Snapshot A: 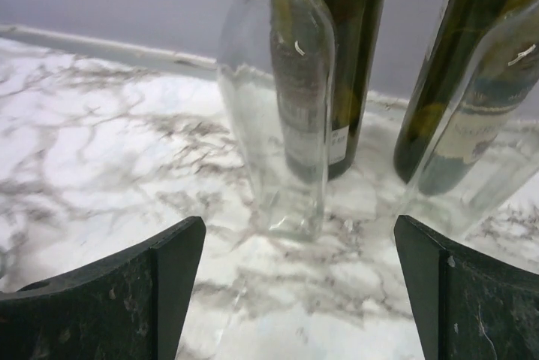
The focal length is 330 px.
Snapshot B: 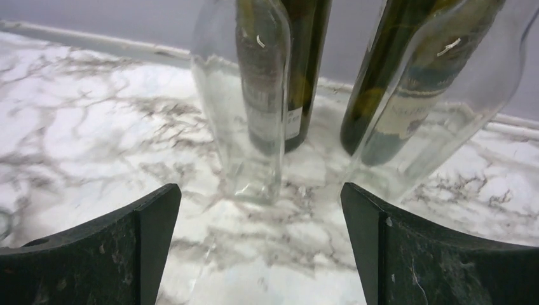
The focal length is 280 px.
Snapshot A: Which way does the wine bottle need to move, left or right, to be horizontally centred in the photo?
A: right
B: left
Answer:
B
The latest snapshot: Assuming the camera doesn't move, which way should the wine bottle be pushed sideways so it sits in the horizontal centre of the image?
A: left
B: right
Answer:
A
